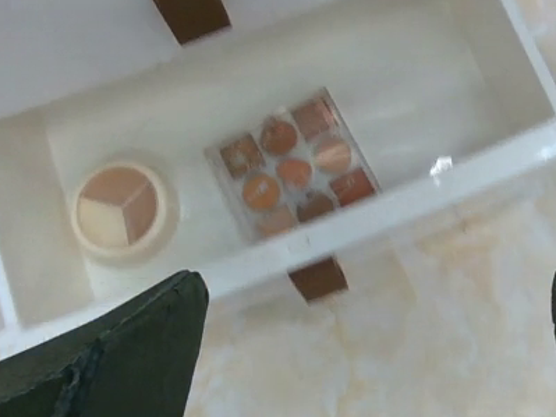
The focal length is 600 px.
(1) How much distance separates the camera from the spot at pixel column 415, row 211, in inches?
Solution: roughly 9.2 in
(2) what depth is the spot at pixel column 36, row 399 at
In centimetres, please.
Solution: roughly 8.3 cm
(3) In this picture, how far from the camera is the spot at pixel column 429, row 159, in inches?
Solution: roughly 12.2 in
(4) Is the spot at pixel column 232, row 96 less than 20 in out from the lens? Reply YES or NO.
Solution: YES
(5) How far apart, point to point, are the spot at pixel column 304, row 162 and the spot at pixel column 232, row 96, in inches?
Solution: roughly 2.2 in
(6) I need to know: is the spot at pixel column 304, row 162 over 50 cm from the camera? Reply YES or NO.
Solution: NO
